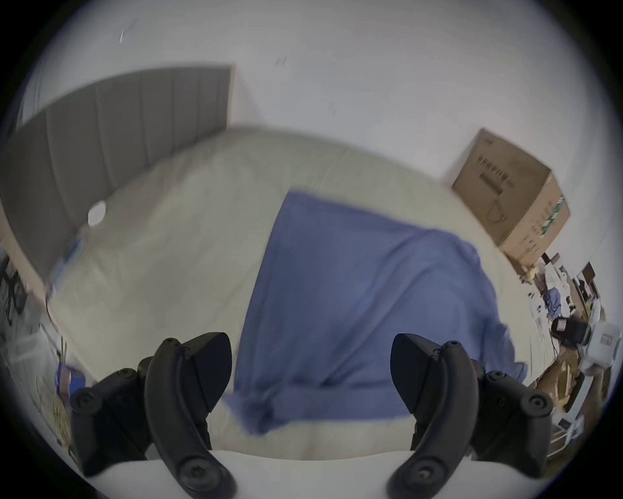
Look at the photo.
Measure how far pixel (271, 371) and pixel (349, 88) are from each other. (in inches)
45.3 in.

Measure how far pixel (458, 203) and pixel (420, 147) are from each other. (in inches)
15.8 in.

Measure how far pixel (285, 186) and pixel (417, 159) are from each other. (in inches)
37.5 in.

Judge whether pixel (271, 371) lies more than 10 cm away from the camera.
Yes.

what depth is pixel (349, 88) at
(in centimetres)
72.5 cm.

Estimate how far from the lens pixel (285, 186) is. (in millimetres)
460 mm.

